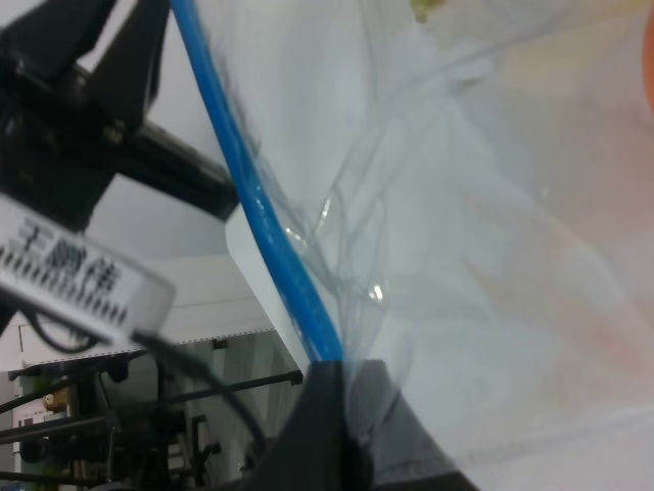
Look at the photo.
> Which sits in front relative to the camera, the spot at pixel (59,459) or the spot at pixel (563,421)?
The spot at pixel (563,421)
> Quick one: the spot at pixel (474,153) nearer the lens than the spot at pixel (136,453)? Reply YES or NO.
YES
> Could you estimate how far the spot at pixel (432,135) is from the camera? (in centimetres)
33 centimeters
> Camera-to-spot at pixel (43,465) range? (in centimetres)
307 centimeters
